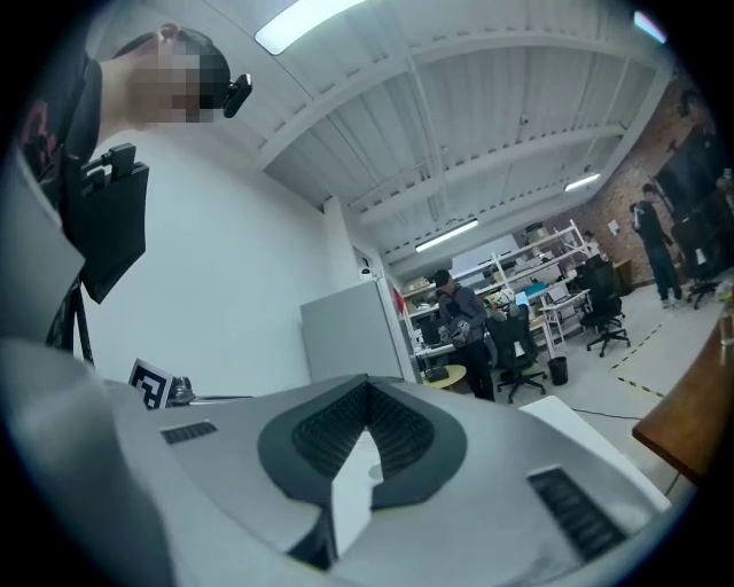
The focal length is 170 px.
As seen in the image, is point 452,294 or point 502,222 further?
point 502,222

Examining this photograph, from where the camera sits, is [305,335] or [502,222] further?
[502,222]

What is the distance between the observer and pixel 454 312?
5.959ft

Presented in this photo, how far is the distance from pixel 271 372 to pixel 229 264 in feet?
2.066

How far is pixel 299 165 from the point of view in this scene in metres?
1.502

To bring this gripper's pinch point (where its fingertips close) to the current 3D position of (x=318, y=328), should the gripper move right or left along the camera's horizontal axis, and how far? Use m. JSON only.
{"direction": "left", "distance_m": 0.268}

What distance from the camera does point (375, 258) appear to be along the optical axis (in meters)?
2.366

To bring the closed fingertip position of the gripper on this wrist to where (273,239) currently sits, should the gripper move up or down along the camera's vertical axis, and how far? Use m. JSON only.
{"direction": "up", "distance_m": 0.433}

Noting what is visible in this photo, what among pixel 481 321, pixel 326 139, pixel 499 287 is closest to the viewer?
pixel 326 139

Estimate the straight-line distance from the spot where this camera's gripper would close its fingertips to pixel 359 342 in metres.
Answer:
0.801

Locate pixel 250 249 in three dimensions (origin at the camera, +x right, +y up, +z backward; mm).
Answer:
(-726, 259, -962)

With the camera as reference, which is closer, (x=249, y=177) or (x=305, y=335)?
(x=305, y=335)

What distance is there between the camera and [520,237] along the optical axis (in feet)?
10.148

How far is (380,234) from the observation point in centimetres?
312.3

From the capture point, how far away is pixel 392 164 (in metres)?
1.739

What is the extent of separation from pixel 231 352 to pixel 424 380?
1.474 m

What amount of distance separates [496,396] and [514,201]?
3612 mm

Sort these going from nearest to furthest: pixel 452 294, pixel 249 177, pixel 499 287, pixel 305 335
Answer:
pixel 305 335 → pixel 249 177 → pixel 452 294 → pixel 499 287

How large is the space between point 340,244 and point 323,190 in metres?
0.760

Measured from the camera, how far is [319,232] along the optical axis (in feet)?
5.788

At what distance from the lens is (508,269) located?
287.6 cm

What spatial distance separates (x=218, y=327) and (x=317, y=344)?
0.522 meters

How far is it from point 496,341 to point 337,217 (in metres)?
2.319

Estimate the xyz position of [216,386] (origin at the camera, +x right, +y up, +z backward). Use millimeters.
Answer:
(-637, -411, -543)

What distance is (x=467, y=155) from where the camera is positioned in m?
1.696

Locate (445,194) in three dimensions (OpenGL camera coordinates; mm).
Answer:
(1038, 1256, -1979)

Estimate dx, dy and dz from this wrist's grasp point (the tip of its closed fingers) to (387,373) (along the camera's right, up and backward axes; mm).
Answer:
(111, -355, -696)
